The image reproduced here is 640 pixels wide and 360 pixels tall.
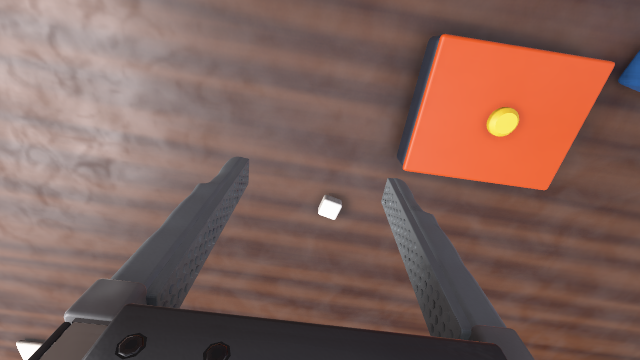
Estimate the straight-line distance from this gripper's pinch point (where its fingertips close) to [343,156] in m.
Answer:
0.167

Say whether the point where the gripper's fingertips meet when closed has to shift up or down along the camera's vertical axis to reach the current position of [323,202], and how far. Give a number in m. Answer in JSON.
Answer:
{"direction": "down", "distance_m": 0.027}

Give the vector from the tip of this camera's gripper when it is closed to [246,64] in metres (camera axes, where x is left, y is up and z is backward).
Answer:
(0.074, 0.119, -0.121)

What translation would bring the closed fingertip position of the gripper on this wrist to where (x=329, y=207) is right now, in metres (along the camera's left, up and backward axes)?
(-0.013, -0.033, -0.173)

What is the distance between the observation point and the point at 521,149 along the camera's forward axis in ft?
0.928

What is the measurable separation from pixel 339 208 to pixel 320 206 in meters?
0.023

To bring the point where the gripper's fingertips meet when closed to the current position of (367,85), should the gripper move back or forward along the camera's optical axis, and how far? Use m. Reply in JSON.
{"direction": "forward", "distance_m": 0.128}

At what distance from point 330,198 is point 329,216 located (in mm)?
23

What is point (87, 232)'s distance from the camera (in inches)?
15.01

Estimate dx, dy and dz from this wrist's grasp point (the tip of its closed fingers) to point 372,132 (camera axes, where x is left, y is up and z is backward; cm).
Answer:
(-6.1, 5.4, -14.9)

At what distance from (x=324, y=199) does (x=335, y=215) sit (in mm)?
25

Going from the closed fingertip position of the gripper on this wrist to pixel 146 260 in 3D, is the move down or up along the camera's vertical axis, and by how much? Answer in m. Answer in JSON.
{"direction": "down", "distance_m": 0.023}

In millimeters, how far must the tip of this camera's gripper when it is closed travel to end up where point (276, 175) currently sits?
181

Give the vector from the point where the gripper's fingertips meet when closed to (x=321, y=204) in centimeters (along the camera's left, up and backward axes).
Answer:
(-0.3, -3.0, -17.6)

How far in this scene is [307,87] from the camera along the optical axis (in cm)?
29.8

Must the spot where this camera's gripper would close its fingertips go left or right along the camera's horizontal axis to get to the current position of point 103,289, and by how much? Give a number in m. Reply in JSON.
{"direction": "left", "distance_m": 0.051}

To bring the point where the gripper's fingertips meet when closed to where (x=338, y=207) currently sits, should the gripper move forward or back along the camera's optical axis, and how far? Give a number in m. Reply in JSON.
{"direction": "forward", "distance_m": 0.173}

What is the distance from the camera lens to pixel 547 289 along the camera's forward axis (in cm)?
41.3

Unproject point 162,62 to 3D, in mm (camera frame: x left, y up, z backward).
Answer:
(162, 121, -290)

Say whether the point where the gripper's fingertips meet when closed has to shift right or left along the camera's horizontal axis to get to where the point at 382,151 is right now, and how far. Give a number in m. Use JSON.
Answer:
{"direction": "right", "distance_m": 0.074}
